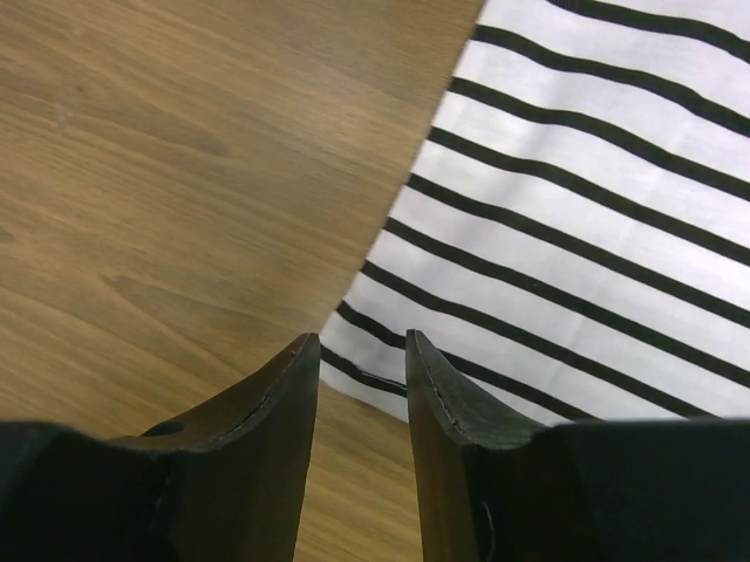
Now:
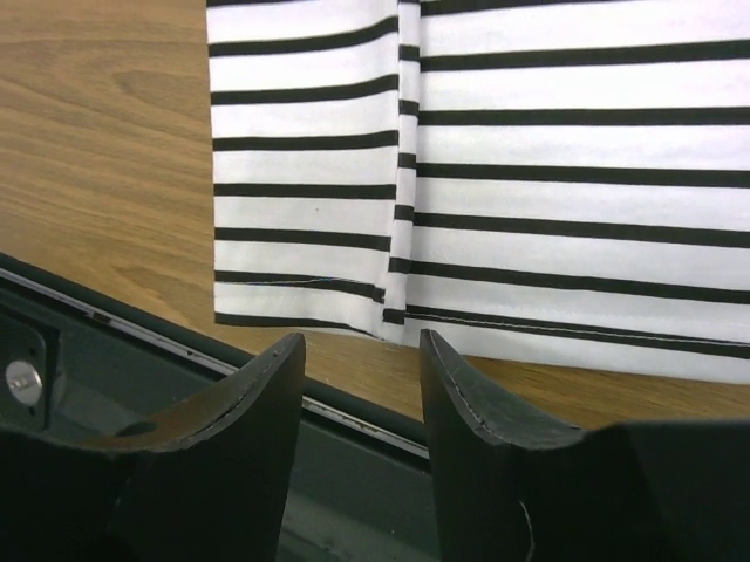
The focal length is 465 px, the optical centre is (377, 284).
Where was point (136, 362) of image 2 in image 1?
out of view
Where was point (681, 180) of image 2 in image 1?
out of view
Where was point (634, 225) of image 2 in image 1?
out of view
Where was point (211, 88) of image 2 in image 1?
hidden
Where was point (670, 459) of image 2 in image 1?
on the gripper
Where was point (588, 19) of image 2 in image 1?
out of view
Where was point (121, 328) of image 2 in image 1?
out of view
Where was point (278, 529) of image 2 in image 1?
on the gripper
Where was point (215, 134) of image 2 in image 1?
hidden
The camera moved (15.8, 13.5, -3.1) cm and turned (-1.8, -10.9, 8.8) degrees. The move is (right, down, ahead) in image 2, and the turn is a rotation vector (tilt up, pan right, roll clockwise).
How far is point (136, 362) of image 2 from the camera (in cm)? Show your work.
In image 1: out of view, so can't triangulate
Estimated depth: about 25.3 cm
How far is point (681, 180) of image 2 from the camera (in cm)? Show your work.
In image 1: out of view, so can't triangulate
Estimated depth: about 14.7 cm
